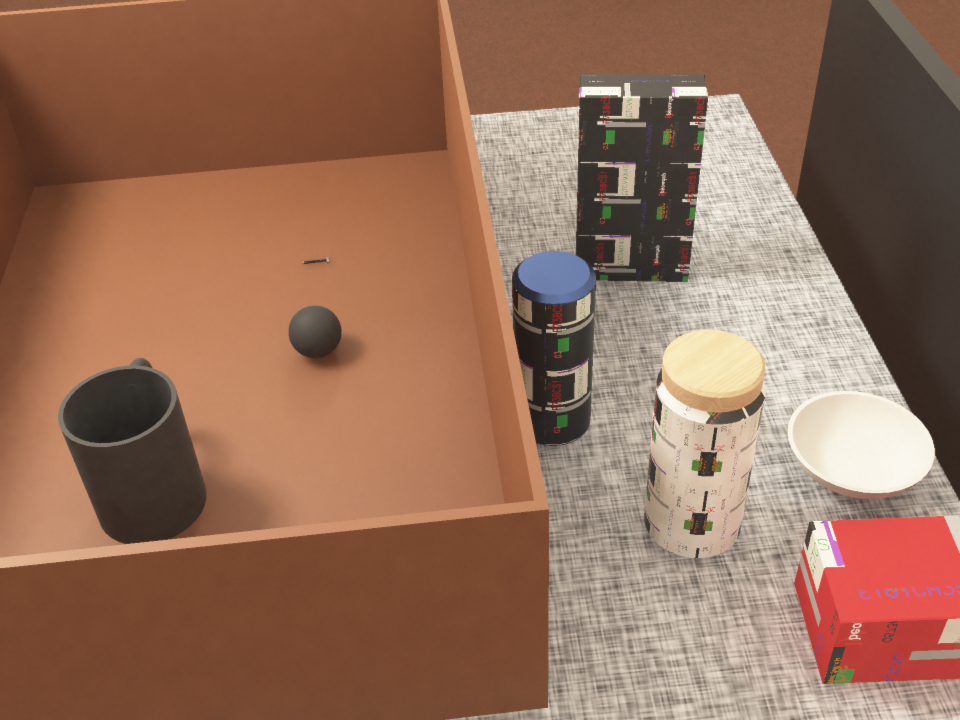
* **more distant of the jar at (703, 442) / the ball at (314, 331):** the ball
* **closer to viewer the point at (597, 444) vs the point at (317, 123):** the point at (597, 444)
* **the bowl at (860, 444)-the point at (29, 331) closer to camera:** the bowl at (860, 444)
